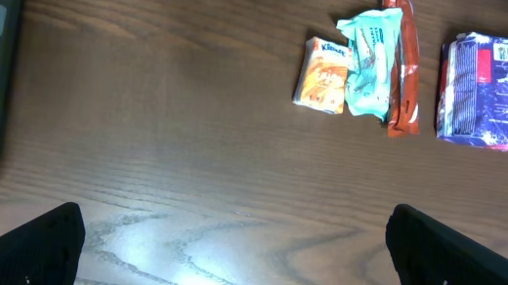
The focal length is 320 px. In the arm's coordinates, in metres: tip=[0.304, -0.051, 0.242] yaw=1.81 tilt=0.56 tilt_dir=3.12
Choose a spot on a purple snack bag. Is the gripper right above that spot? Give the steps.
Purple snack bag: at (491, 103)
Where the gripper would land: (196, 160)
Offset right in the picture ≈ 0.310 m
Offset up in the picture ≈ 0.062 m
Picture right, in the arm's axes = (cos(yaw), sin(yaw)) = (cos(1.81), sin(1.81)) = (-0.237, 0.972)
Picture up, in the arm's axes = (-sin(yaw), cos(yaw)) = (-0.972, -0.237)
Move = offset right · picture right + offset up · picture up = 0.310 · (-0.237, 0.972) + 0.062 · (-0.972, -0.237) = (-0.134, 0.287) m
New position = tip + move = (0.304, -0.051) + (-0.134, 0.287) = (0.170, 0.236) m
Length of the move = √((-0.134)² + 0.287²) = 0.317 m
Lined up (within 0.02 m)? 0.317 ≥ 0.02, so no
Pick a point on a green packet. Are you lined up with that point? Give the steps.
Green packet: at (370, 30)
Where the gripper would land: (196, 160)
Offset right in the picture ≈ 0.180 m
Offset up in the picture ≈ 0.139 m
Picture right, in the arm's axes = (cos(yaw), sin(yaw)) = (cos(1.81), sin(1.81)) = (-0.237, 0.972)
Picture up, in the arm's axes = (-sin(yaw), cos(yaw)) = (-0.972, -0.237)
Move = offset right · picture right + offset up · picture up = 0.180 · (-0.237, 0.972) + 0.139 · (-0.972, -0.237) = (-0.178, 0.142) m
New position = tip + move = (0.304, -0.051) + (-0.178, 0.142) = (0.126, 0.091) m
Length of the move = √((-0.178)² + 0.142²) = 0.228 m
Lined up (within 0.02 m)? 0.228 ≥ 0.02, so no
